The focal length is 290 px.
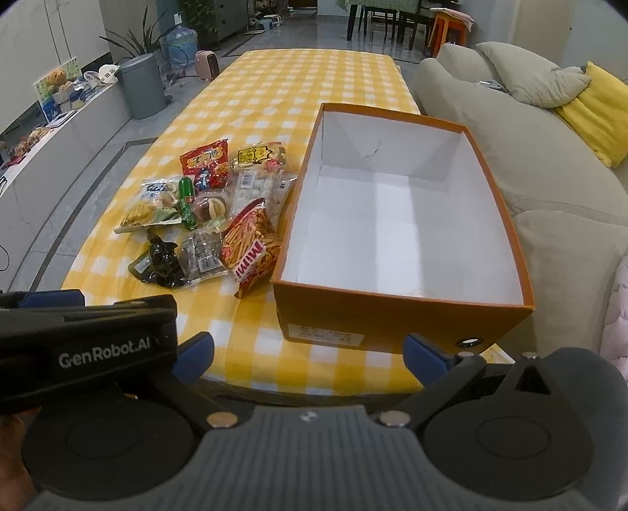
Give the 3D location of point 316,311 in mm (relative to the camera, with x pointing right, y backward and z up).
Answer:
(5, -225, -36)

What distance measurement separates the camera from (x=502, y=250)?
24.7 centimetres

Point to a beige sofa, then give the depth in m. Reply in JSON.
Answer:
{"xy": [530, 157], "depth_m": 0.527}

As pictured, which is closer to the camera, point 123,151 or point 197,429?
point 197,429

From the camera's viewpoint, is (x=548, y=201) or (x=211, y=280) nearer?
(x=211, y=280)

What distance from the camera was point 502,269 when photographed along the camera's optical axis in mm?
246

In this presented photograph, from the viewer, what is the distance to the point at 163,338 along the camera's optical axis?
0.09 metres

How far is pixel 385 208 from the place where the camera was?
398 mm

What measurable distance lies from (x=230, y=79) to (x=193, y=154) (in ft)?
1.51

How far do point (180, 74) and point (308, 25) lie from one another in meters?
2.51

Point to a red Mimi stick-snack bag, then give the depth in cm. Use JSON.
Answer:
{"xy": [251, 248], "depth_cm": 30.9}

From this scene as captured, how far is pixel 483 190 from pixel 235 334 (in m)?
0.32

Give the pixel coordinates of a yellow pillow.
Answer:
(597, 106)

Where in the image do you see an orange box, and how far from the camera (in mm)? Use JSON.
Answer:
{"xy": [377, 318], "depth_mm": 222}

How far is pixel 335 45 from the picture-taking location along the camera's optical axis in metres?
2.38

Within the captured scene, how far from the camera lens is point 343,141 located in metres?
0.41

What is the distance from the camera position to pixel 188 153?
449mm

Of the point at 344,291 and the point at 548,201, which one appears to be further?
the point at 548,201

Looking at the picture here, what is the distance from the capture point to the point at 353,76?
0.72 metres

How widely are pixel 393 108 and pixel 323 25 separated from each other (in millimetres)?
3941

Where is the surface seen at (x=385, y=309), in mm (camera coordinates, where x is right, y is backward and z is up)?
(55, -209, -33)
